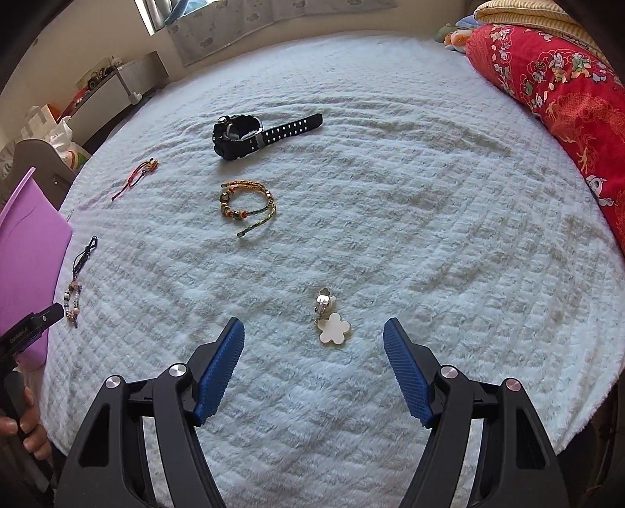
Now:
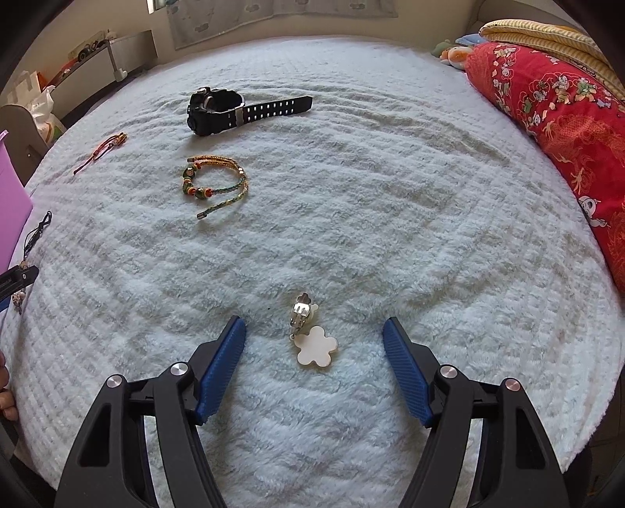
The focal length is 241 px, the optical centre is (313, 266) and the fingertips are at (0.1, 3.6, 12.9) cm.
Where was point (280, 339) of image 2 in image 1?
[308, 324]
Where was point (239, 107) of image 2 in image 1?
[258, 132]
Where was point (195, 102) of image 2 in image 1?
[219, 131]
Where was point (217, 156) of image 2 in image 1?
[246, 181]
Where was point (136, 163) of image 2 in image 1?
[173, 189]
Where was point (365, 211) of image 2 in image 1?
[371, 219]
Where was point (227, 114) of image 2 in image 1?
[249, 140]
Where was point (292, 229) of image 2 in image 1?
[313, 239]
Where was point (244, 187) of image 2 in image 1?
[272, 207]
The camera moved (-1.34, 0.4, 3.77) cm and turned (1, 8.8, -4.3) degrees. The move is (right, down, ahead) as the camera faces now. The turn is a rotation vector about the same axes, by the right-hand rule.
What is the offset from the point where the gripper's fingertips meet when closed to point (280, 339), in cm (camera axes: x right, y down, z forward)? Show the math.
Match in image 1: (308, 324)
Lens distortion: small
Corrected for the turn = (308, 324) rotated by (-1, -8.8, 4.3) degrees = (266, 328)
Parallax in x = 266 - 280 = -14 px
Pixels from centre = 266 - 313 = -47 px
Depth = (focal length * move right - pixels from centre * move ahead) / parallax = (241 * (-1.34) - (-47) * 3.77) / (-14) = (-322.94 - (-177.19)) / (-14) = -145.75 / (-14) = 10.4 cm
Right of the camera ≈ -1.5 cm
Down from the camera ≈ 3.3 cm
Offset = (right, down, depth) - fingertips = (-1.5, 3.3, 10.4) - (0.1, 3.6, 12.9) = (-1.6, -0.3, -2.5) cm
Would closing now pinch that exact spot? yes
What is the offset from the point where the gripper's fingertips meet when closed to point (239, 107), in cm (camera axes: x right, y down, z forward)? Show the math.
Match in image 1: (258, 132)
Lens distortion: too large to triangulate
Depth ≈ 19.2 cm
Right of the camera ≈ -7.4 cm
Down from the camera ≈ -15.8 cm
Offset = (right, down, depth) - fingertips = (-7.4, -15.8, 19.2) - (0.1, 3.6, 12.9) = (-7.5, -19.4, 6.3) cm
Would closing now pinch that exact spot? no
